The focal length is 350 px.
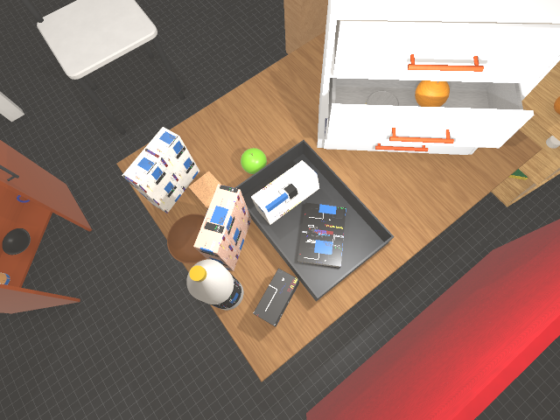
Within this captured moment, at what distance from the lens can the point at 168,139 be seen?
902mm

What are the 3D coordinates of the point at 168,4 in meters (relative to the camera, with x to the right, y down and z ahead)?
(-0.723, -1.329, 2.246)

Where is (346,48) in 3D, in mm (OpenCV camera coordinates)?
(135, -330, 709)

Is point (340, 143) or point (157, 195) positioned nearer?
point (157, 195)

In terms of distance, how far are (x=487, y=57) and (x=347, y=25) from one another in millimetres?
298

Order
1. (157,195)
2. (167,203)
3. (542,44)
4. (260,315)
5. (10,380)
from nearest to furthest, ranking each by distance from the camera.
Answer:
1. (542,44)
2. (260,315)
3. (157,195)
4. (167,203)
5. (10,380)

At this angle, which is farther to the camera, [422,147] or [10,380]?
[10,380]

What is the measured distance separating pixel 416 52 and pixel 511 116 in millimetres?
266

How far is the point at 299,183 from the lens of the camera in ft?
3.17

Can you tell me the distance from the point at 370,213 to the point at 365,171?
179 mm

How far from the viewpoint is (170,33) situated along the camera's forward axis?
215.7 cm

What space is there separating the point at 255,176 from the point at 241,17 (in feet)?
5.32

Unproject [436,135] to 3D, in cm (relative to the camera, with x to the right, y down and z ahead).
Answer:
(38.2, -18.3, 84.9)

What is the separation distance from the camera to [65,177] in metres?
1.83

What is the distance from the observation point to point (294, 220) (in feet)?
3.34

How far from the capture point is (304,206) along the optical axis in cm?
103.2

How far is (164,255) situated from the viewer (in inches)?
65.24

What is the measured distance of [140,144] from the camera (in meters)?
1.88

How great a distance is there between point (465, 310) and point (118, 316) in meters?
1.40

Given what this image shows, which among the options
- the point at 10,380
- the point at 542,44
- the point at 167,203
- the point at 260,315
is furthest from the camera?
the point at 10,380

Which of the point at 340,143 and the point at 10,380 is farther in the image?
the point at 10,380

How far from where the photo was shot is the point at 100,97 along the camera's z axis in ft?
6.59

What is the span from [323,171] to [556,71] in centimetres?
108.1
